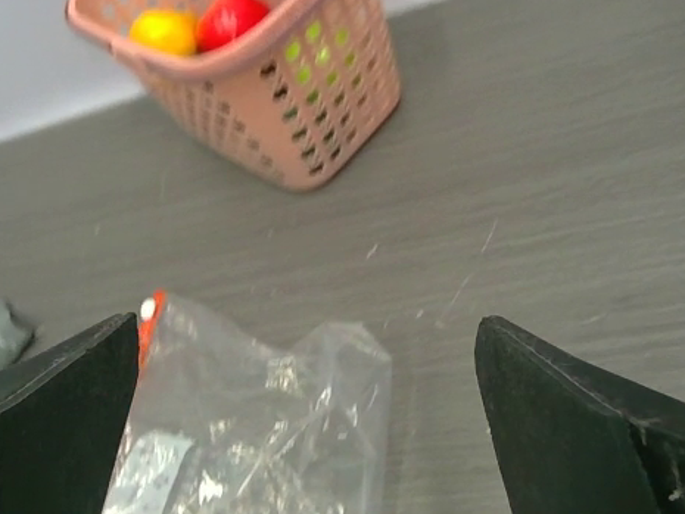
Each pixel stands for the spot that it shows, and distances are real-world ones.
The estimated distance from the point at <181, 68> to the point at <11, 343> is 32.1 cm.
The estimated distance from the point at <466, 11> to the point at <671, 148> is 26.8 cm.
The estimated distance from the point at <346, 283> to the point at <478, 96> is 21.3 cm.
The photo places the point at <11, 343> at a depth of 52.7 cm.
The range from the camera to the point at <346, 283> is 46.0 cm.
